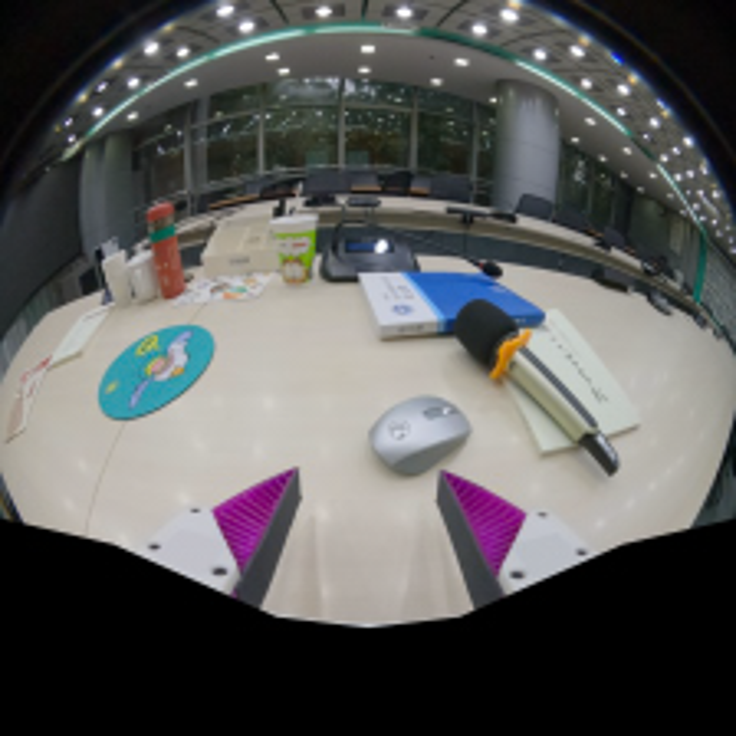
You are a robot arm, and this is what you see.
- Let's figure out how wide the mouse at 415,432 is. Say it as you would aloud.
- Six centimetres
